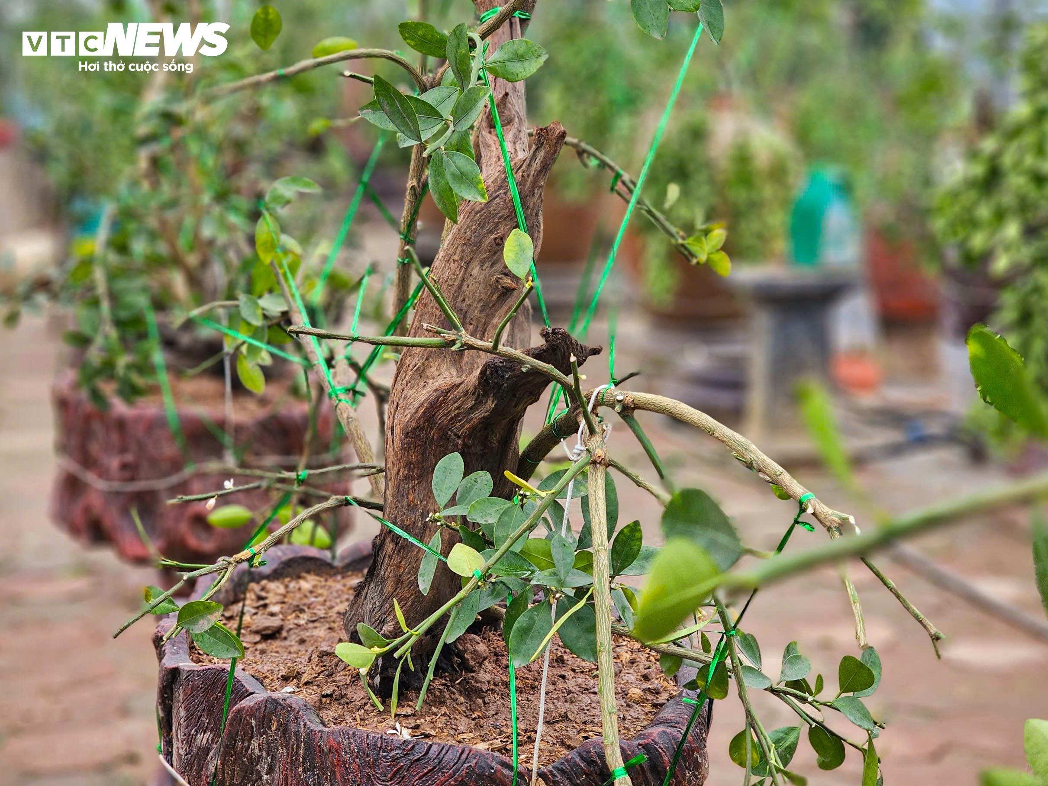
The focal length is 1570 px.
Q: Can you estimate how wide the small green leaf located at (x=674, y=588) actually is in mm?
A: roughly 29 mm
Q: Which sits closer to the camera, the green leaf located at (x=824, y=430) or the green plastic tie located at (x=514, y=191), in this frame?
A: the green leaf
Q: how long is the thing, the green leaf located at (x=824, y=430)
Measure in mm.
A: roughly 54 mm
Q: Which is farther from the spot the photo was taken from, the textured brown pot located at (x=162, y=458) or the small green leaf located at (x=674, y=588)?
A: the textured brown pot
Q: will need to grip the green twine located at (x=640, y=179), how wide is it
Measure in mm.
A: roughly 5 mm
